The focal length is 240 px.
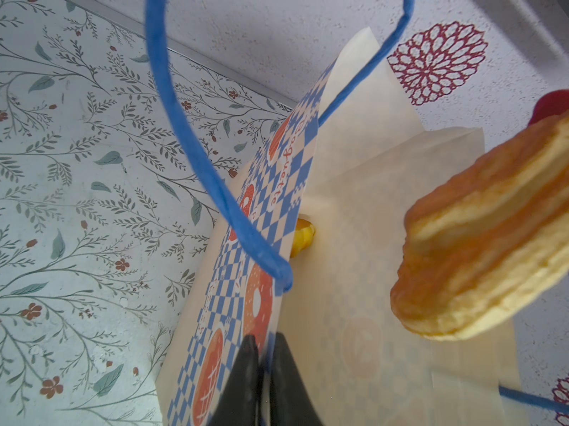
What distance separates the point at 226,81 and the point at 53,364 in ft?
1.459

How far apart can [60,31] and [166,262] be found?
33.8 centimetres

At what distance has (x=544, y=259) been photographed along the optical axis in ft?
0.330

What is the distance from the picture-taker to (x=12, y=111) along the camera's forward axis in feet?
0.855

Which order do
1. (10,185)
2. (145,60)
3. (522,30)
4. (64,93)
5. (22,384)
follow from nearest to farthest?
(22,384) → (10,185) → (64,93) → (145,60) → (522,30)

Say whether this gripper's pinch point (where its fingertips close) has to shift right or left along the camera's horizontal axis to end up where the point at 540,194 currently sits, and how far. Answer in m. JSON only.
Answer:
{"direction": "right", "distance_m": 0.112}

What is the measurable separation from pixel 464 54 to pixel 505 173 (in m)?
0.449

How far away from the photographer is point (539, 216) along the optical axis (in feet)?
0.338

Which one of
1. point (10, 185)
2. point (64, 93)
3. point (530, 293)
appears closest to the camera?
point (530, 293)

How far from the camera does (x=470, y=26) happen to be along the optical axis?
1.286ft

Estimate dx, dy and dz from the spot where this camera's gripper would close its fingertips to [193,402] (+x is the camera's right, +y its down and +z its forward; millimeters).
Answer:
(-53, 69, 62)

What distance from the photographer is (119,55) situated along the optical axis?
0.342m

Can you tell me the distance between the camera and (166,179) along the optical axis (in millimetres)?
335

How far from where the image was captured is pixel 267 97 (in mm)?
471

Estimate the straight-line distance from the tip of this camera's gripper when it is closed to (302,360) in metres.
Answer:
0.225

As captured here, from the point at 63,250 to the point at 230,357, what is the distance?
0.861ft

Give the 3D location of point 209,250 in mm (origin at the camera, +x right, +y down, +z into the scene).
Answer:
(-102, 47, 315)

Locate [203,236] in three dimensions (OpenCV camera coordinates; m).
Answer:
(-0.121, 0.033, 0.343)

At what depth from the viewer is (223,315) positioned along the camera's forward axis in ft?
0.510

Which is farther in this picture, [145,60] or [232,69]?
[232,69]

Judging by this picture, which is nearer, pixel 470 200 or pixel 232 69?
pixel 470 200

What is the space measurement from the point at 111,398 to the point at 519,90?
79.9 centimetres

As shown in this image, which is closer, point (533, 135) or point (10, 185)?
point (533, 135)

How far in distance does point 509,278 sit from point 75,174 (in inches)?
15.77

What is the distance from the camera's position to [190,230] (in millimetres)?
335

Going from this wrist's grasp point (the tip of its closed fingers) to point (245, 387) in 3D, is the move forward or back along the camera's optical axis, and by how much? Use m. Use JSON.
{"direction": "back", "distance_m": 0.029}

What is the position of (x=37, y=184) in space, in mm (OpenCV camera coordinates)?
(-291, -32, 258)
